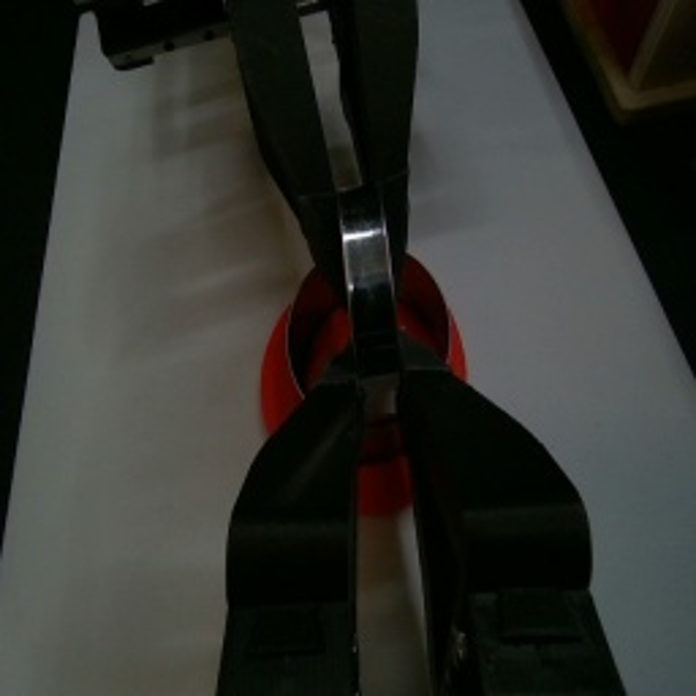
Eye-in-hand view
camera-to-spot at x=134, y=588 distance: 14 centimeters.
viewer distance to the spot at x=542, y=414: 15 centimeters.
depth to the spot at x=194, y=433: 16 centimeters.
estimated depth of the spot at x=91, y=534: 15 centimeters.
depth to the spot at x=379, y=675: 13 centimeters.
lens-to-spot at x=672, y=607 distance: 13 centimeters.
